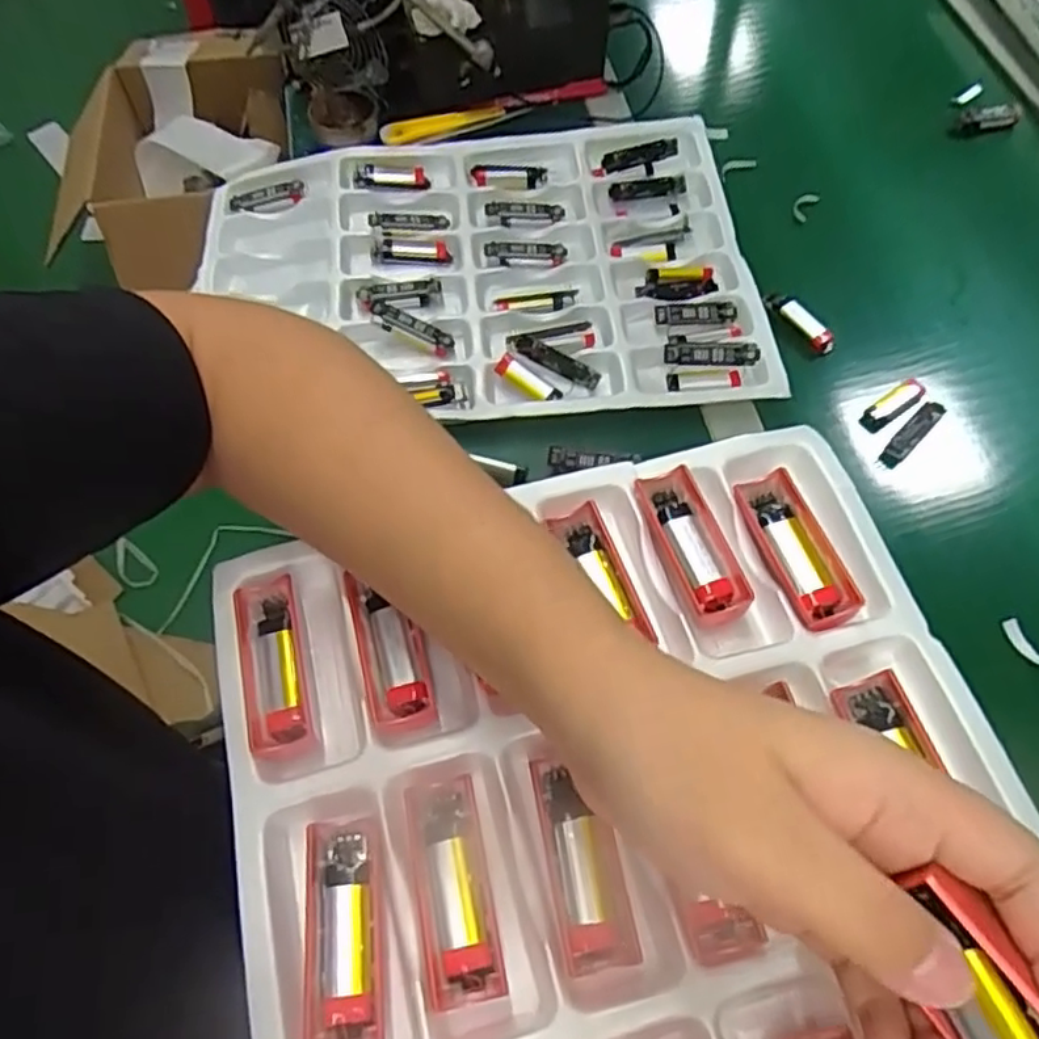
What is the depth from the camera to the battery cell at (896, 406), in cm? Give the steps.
Edges: (862, 426), (921, 383)
Physical size across the line of sight ≈ 5.7 cm
Size in pixels = √((921 - 862)² + (426 - 383)²) = 73 px
Focal length ≈ 780 px
Distance = focal length · physical size / size in pixels = 780 · 5.7 / 73 = 60.9 cm
